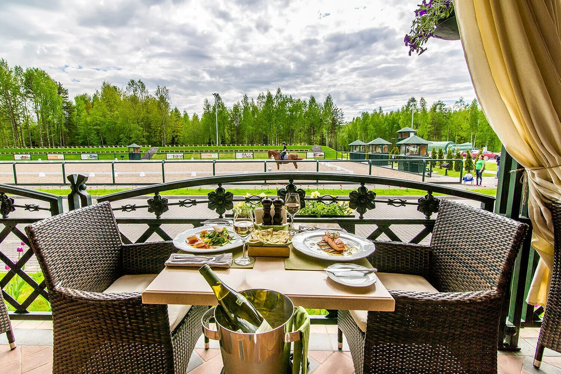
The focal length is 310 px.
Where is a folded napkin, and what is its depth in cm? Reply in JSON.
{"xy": [199, 262], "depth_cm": 116.2}
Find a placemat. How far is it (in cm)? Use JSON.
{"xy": [313, 261], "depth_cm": 121.0}
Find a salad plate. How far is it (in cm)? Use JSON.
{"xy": [207, 240], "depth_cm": 137.7}
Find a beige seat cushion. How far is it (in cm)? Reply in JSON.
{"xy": [141, 286], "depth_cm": 152.2}
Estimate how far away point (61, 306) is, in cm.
115.2
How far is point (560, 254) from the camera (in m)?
1.450
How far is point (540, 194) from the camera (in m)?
1.513
